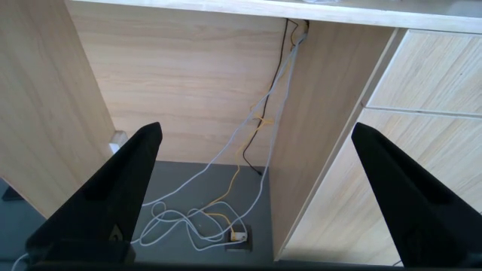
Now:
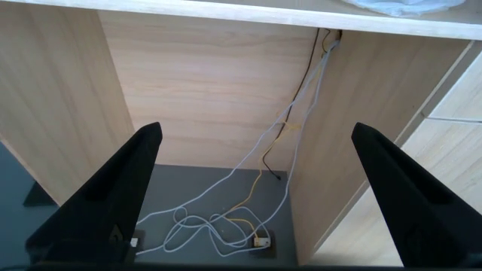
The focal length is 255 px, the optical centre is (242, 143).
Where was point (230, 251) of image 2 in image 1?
[206, 245]
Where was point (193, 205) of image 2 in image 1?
[171, 200]
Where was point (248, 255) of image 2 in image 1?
[224, 249]
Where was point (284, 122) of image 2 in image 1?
[260, 117]
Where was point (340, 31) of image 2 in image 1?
[307, 24]
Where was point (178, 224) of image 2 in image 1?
[156, 218]
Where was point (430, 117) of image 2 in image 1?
[368, 107]
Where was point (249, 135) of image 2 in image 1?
[228, 131]
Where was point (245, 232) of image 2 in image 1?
[221, 227]
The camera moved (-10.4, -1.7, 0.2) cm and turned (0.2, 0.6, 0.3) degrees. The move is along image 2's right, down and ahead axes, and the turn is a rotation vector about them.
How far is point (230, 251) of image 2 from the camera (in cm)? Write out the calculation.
Same point in image 1: (206, 245)
Lens distortion: small
Corrected for the turn = (206, 245) rotated by (-0.2, -0.6, -0.3) degrees = (204, 246)
Shift in x = 204 - 230 = -26 px
Pixels from centre = 204 - 242 = -38 px
Depth = (focal length × move right - pixels from centre × move ahead) / shift = (255 × (-10.4) - (-38) × 0.2) / (-26) = (-2652 - (-7.6)) / (-26) = -2644.4 / (-26) = 101.7 cm
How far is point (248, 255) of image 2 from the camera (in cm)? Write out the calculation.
Same point in image 1: (224, 249)
Lens distortion: small
Corrected for the turn = (224, 249) rotated by (-0.2, -0.6, -0.3) degrees = (222, 250)
Shift in x = 222 - 248 = -26 px
Pixels from centre = 222 - 242 = -20 px
Depth = (focal length × move right - pixels from centre × move ahead) / shift = (255 × (-10.4) - (-20) × 0.2) / (-26) = (-2652 - (-4)) / (-26) = -2648 / (-26) = 101.8 cm
